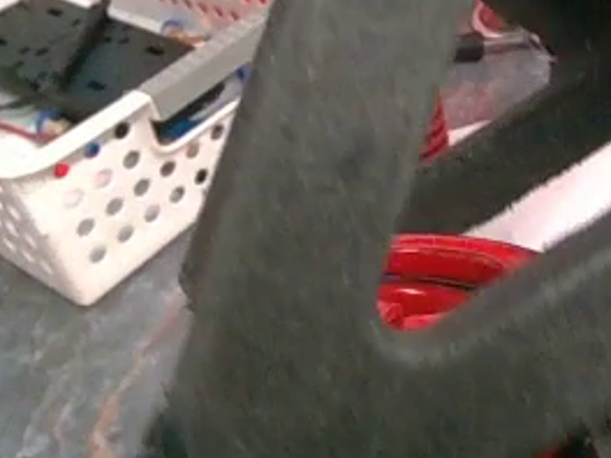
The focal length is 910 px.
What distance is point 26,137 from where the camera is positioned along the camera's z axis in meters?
0.526

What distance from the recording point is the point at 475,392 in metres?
0.065

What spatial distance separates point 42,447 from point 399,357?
1.079 feet

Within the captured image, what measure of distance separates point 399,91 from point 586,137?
81 mm

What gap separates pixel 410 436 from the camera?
2.62 inches

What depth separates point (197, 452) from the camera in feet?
0.223

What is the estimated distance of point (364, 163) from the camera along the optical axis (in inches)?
2.34

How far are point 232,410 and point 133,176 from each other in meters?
0.346

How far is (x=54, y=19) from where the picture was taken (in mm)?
601

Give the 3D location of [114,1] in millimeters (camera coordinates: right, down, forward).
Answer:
(-124, -151, 603)

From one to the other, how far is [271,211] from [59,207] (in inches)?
13.25

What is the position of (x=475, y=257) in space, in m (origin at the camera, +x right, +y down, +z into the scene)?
(0.018, 0.003, 0.095)

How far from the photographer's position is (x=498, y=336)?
0.209ft

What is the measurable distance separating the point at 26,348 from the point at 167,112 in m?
0.118

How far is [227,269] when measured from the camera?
2.51 inches

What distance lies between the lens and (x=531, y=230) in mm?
370

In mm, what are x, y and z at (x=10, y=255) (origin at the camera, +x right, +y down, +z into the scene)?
(-135, 11, 444)
